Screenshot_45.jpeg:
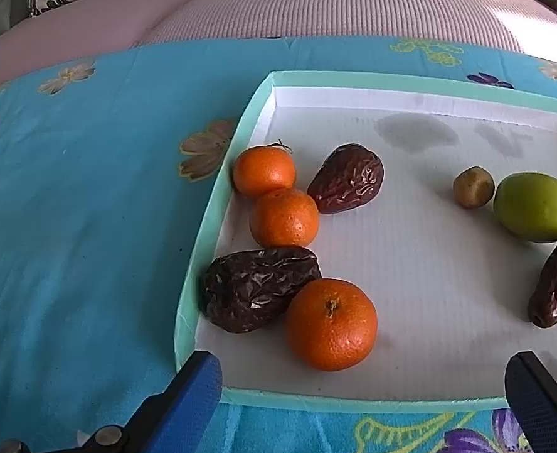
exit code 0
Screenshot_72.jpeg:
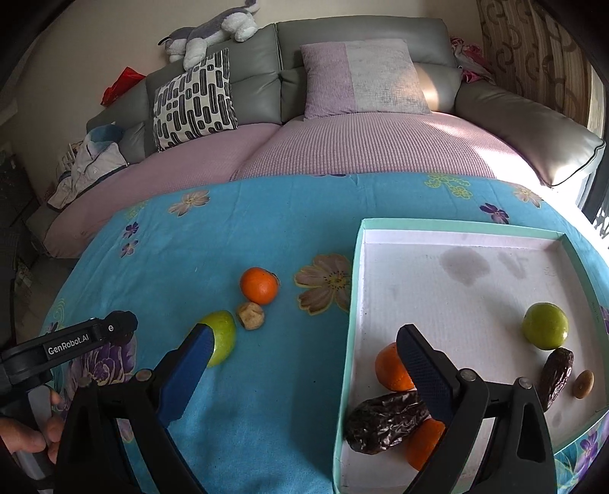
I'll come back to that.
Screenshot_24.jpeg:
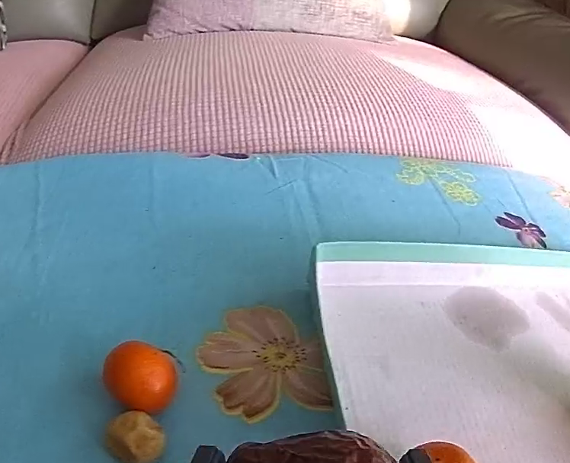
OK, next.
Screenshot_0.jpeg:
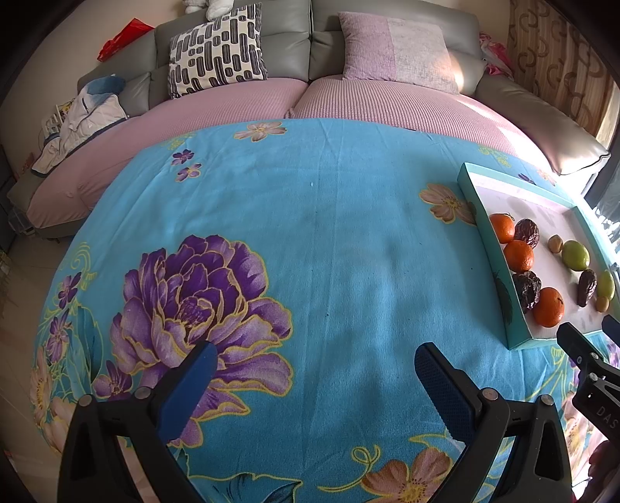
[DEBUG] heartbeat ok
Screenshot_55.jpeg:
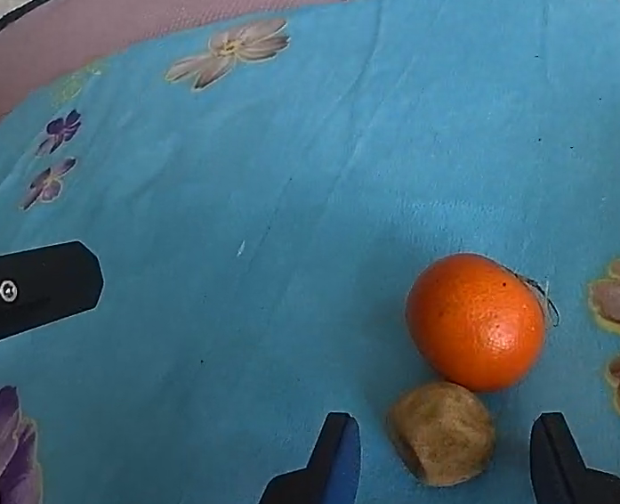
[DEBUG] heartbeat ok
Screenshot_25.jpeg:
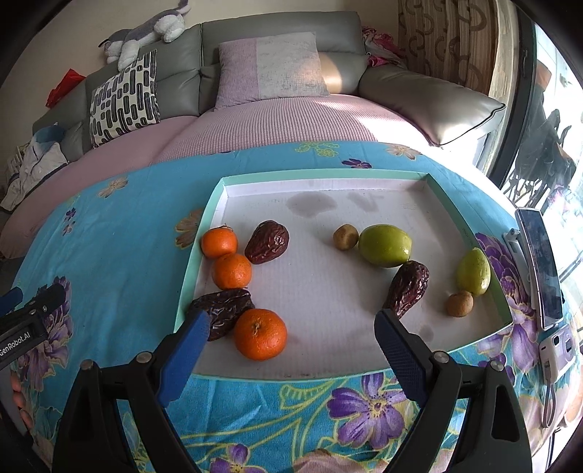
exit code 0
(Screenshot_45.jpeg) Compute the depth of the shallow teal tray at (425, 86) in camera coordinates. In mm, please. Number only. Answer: 262
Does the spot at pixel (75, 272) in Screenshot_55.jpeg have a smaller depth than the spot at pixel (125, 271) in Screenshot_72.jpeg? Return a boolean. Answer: True
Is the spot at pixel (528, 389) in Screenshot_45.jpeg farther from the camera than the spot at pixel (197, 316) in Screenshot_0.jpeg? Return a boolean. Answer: False
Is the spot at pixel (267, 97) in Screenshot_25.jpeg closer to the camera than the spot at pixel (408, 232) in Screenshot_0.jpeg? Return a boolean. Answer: False
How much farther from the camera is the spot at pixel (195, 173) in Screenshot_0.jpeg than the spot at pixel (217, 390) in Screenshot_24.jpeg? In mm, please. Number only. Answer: 66
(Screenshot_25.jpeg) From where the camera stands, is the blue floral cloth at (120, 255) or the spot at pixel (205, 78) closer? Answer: blue floral cloth at (120, 255)
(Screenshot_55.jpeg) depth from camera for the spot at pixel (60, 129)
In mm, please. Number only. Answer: 364
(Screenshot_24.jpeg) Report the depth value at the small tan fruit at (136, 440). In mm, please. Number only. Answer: 170
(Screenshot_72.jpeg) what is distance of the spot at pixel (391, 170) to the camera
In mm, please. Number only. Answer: 361
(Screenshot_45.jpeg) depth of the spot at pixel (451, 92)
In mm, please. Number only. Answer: 261
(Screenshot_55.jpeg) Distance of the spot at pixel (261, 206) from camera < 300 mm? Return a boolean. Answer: True
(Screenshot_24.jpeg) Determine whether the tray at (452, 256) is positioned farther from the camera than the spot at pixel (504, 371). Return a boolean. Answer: True
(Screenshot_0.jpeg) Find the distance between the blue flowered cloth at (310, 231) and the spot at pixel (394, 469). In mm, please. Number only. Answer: 205
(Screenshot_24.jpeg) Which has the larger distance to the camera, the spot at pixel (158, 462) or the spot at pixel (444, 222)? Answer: spot at pixel (444, 222)
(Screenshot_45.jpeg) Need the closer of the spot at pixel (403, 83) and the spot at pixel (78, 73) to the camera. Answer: spot at pixel (403, 83)
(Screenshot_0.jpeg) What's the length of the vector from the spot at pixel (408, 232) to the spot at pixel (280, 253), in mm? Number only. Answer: 123
